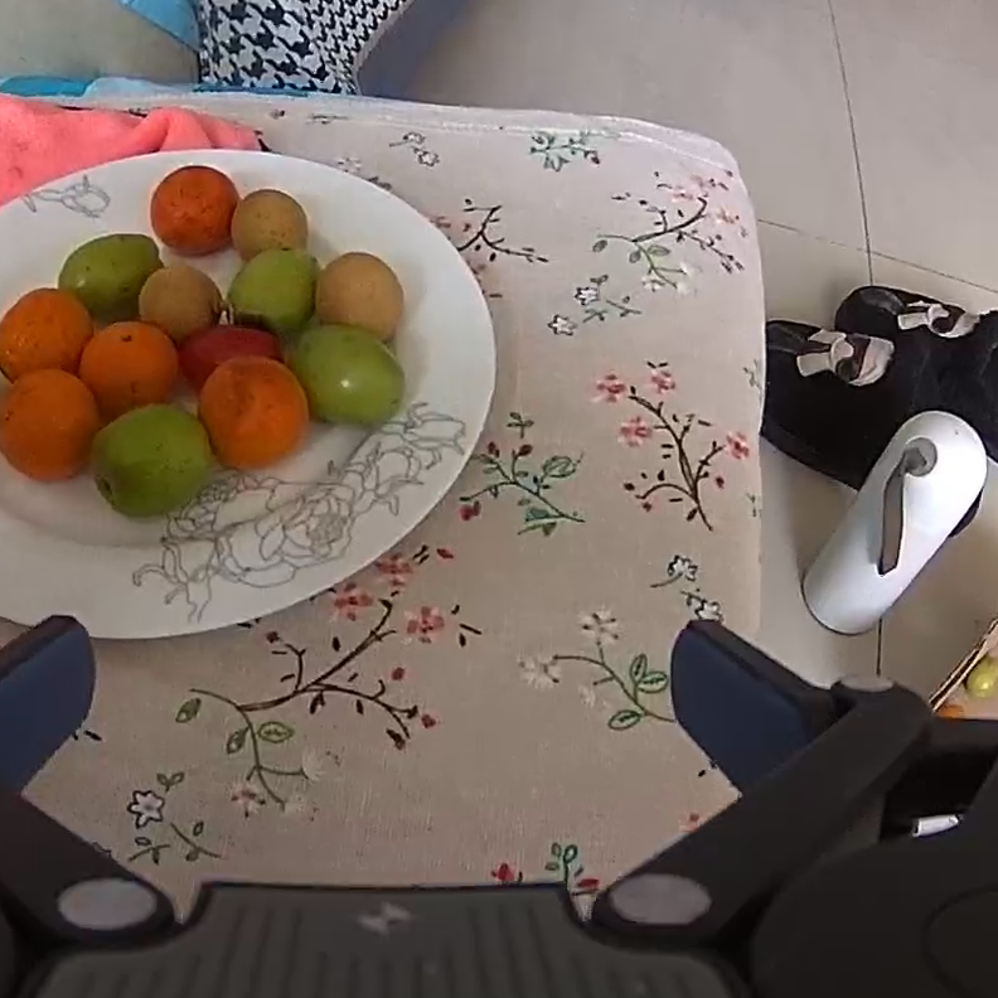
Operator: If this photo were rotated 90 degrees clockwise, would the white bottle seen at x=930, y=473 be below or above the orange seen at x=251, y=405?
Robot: Below
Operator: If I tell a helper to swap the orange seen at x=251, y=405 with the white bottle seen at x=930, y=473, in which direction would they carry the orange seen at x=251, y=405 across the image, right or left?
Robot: Right
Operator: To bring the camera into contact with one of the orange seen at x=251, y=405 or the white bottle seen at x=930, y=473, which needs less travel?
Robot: The orange
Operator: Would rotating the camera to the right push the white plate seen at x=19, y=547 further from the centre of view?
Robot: Yes
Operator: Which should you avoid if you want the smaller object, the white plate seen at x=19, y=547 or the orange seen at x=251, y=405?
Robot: The white plate
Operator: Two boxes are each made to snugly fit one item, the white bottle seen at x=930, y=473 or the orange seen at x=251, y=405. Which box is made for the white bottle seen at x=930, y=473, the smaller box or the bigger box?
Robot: The bigger box
